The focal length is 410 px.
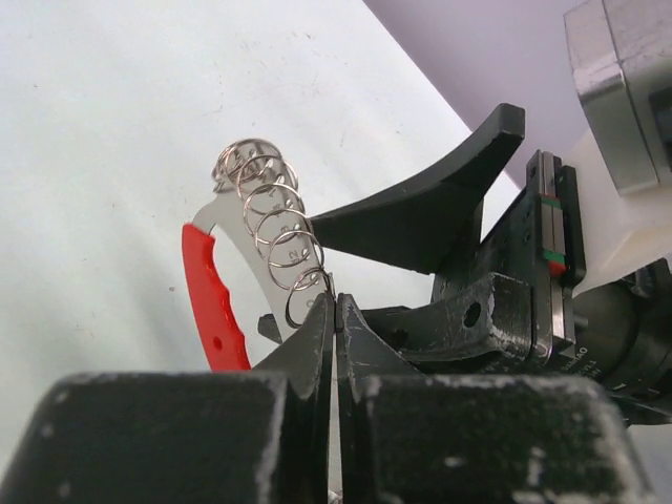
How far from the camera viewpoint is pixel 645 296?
0.147m

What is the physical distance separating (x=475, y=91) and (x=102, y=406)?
0.769m

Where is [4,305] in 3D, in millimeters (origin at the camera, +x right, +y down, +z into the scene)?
(-229, 34, 277)

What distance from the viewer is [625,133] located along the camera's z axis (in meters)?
0.092

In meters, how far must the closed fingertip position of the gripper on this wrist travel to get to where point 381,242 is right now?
0.076

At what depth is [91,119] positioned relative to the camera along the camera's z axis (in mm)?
365

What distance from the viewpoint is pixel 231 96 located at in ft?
1.486

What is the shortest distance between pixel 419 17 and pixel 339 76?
256 millimetres

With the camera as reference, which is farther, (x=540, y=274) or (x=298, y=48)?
(x=298, y=48)

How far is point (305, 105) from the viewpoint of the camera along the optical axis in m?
0.501

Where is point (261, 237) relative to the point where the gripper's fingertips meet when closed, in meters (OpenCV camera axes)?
(-0.029, -0.025, 0.014)

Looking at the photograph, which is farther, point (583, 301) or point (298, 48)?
point (298, 48)

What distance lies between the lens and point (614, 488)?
29mm

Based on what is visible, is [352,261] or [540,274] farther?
[352,261]

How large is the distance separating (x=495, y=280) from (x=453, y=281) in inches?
3.18

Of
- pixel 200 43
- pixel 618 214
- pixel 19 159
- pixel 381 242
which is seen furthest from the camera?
pixel 200 43

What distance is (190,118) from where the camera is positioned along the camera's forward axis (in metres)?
0.415

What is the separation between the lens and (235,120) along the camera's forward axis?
441mm

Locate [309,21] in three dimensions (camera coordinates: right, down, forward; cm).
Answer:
(-4.3, -33.4, 58.1)

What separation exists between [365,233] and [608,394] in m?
0.126

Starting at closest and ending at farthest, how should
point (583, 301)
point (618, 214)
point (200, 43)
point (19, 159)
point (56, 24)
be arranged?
1. point (618, 214)
2. point (583, 301)
3. point (19, 159)
4. point (56, 24)
5. point (200, 43)

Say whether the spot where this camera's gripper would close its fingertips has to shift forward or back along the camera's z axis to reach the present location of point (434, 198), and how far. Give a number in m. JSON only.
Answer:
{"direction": "forward", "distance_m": 0.037}

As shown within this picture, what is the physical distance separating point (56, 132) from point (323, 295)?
331mm

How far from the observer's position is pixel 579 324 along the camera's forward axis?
130mm

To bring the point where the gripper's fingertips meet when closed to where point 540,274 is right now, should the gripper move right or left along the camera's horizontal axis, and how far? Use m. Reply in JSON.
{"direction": "right", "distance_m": 0.060}

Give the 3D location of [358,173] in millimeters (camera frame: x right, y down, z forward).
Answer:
(23, -98, 493)

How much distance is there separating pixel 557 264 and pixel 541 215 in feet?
0.060
